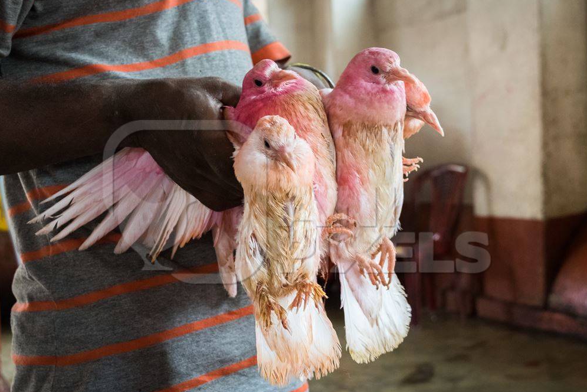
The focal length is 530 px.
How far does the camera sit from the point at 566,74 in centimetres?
318

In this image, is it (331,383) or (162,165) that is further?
(331,383)

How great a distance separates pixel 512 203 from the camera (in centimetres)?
332

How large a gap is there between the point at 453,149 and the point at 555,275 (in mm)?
1105

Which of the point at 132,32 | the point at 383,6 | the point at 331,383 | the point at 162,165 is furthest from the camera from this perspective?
the point at 383,6

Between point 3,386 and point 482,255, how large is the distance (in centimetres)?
261

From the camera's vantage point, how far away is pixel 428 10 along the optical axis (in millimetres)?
3893

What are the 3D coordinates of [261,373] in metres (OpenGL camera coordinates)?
(-0.03, -0.17, -0.51)

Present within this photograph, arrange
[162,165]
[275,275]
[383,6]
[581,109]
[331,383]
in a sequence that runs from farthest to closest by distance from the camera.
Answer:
[383,6] → [581,109] → [331,383] → [162,165] → [275,275]

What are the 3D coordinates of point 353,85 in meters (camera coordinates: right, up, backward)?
(0.06, 0.12, -0.57)

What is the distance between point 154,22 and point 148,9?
0.06 ft

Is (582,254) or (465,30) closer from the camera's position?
(582,254)

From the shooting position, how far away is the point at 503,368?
9.18ft

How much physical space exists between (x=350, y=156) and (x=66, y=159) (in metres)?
0.33

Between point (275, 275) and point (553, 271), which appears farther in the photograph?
point (553, 271)

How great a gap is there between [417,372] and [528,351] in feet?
2.21

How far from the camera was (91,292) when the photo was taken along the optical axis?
0.69 metres

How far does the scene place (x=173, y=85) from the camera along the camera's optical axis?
552 mm

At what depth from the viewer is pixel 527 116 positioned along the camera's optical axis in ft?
10.4

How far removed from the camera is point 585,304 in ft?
9.64

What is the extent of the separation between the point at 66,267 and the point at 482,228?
3190mm

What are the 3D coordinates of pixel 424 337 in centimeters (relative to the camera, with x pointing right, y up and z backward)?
(82, -88, -331)

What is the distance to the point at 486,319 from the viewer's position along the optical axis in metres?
3.53
